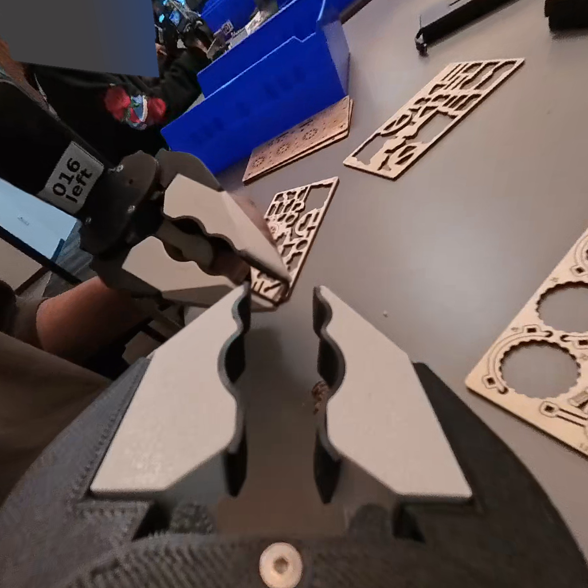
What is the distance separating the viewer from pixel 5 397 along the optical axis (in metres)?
0.248

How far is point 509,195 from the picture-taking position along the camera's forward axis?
270 mm

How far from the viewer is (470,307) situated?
0.230 m

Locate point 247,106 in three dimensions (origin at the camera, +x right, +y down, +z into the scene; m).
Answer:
(-0.067, -0.268, 0.535)

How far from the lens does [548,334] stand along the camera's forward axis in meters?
0.193

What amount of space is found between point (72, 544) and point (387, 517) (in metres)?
0.050

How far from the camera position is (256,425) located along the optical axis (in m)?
0.257

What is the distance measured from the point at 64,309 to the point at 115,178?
205mm

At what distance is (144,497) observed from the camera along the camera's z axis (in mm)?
59

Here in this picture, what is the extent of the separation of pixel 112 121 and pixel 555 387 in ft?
3.998

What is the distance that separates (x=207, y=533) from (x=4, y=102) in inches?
8.44

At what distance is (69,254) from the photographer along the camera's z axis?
3718 millimetres

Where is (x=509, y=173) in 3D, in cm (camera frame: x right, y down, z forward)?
(16.3, -9.0, 28.4)

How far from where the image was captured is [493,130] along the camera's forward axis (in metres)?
0.324

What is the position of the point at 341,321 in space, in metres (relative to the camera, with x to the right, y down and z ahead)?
(0.014, 0.009, 0.109)

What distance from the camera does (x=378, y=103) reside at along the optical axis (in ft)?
1.531
